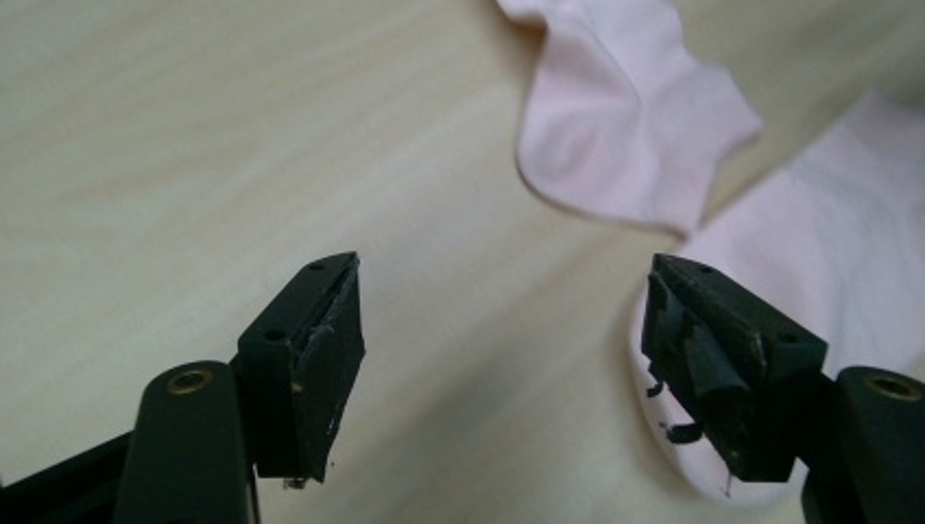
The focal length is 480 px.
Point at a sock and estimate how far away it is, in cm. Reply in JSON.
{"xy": [638, 116], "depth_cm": 19.0}
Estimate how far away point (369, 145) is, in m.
0.179
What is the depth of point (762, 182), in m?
0.176
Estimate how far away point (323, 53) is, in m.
0.193
